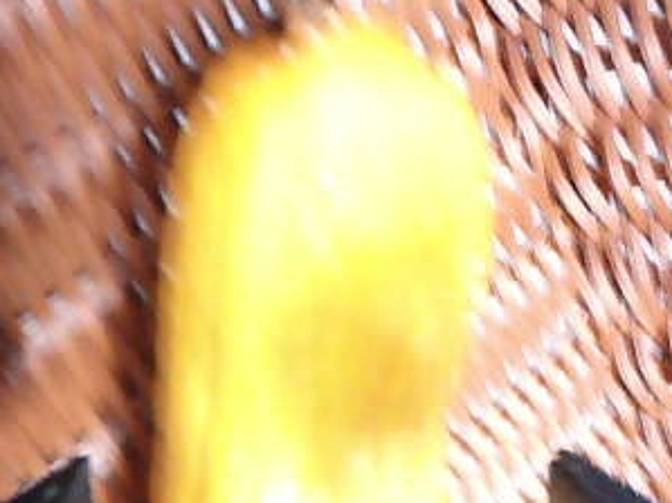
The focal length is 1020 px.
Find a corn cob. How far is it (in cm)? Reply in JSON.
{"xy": [306, 418], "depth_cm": 17.1}
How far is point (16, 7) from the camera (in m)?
0.182
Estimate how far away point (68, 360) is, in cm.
19.8
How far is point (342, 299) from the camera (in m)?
0.169
